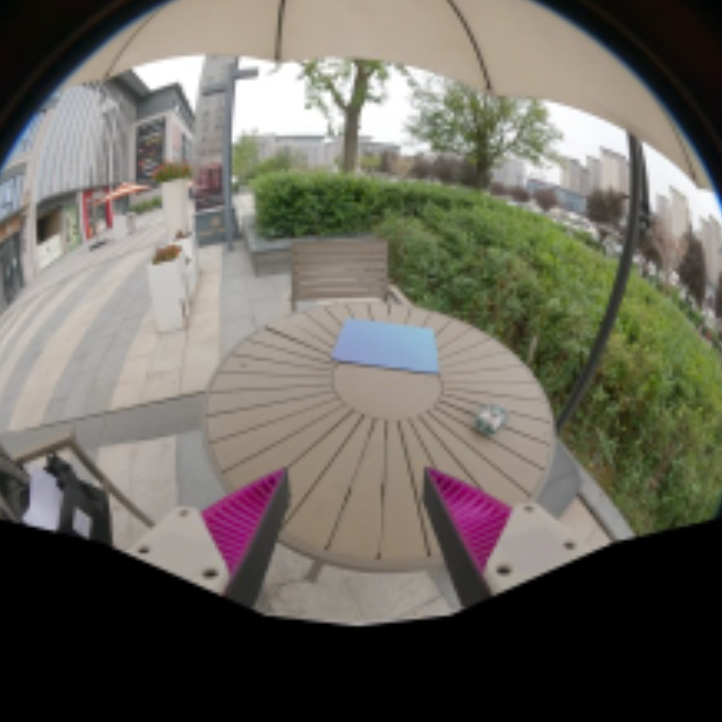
real distance pixel x=428, y=346 to pixel x=210, y=183: 5.71 metres.
estimated 3D distance, pixel x=418, y=286 to pixel x=465, y=273: 0.47 metres.
depth order pixel x=180, y=253 vs pixel x=428, y=346 - farther: Pixel x=180, y=253.
pixel x=508, y=299 distance to camera: 1.95 metres.
pixel x=210, y=183 range from camera: 4.21 metres.
